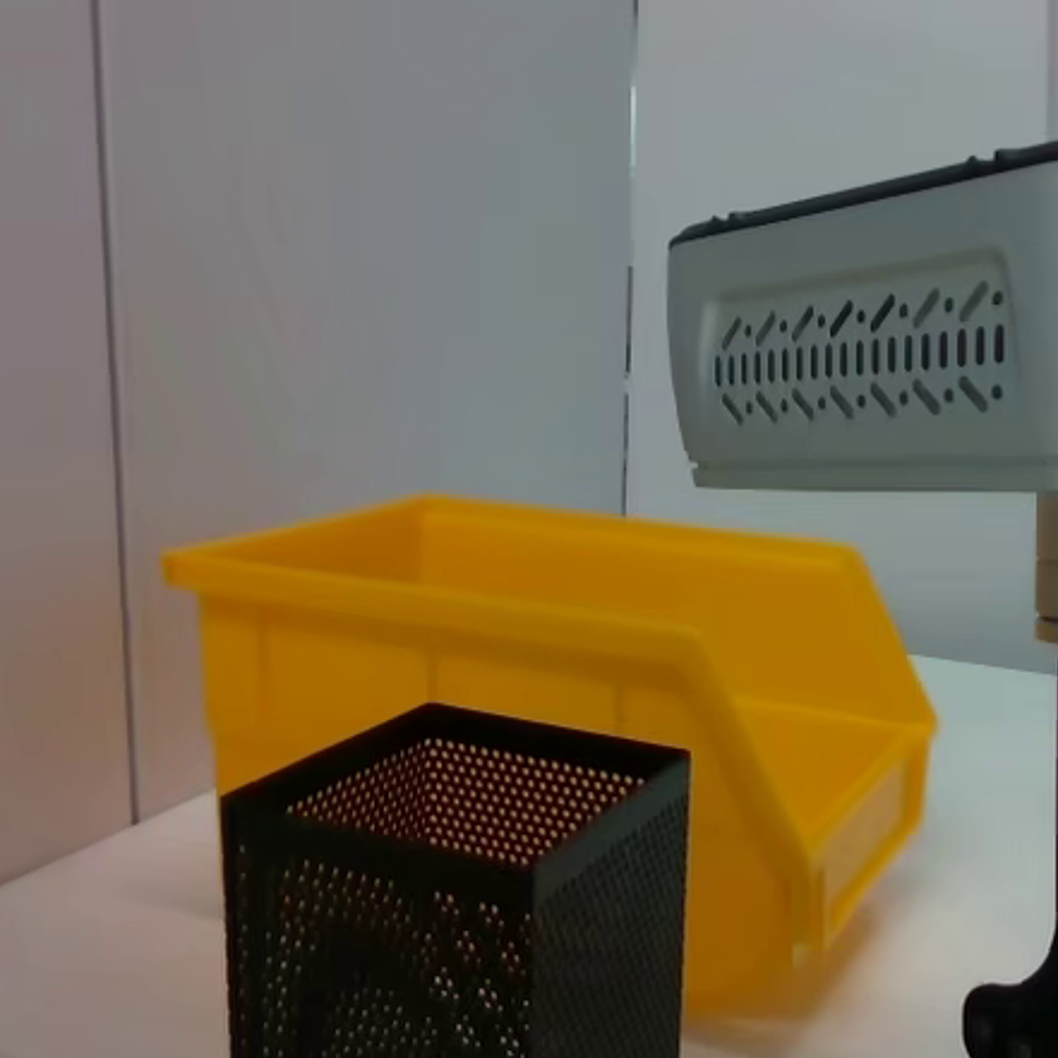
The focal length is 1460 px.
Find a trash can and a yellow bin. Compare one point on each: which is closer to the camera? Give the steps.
Trash can: pixel (457, 884), depth ≈ 27.2 cm
Yellow bin: pixel (744, 651), depth ≈ 52.5 cm
Comparison: 27.2 < 52.5
Closer: trash can
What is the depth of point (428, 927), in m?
0.277
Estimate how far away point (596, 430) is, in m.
0.862
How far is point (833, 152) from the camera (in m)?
0.841
